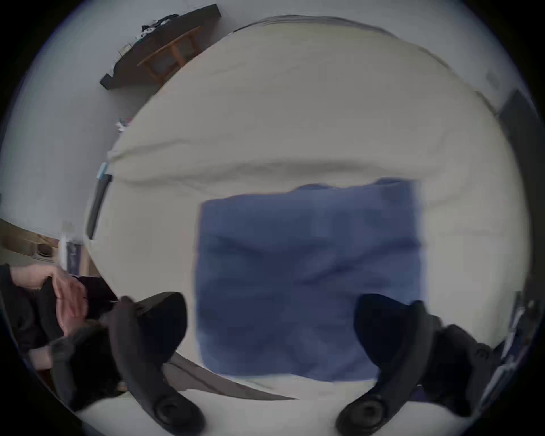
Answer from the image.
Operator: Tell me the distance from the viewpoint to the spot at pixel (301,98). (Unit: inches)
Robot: 8.2 inches
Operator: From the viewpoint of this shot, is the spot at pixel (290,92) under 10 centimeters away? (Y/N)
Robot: N
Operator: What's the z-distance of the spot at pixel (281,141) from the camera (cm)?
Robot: 18.9 centimeters
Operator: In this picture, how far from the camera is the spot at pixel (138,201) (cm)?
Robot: 22.3 centimeters
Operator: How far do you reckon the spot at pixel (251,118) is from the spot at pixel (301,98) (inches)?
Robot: 3.5 inches
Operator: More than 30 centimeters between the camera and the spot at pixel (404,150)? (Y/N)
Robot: N
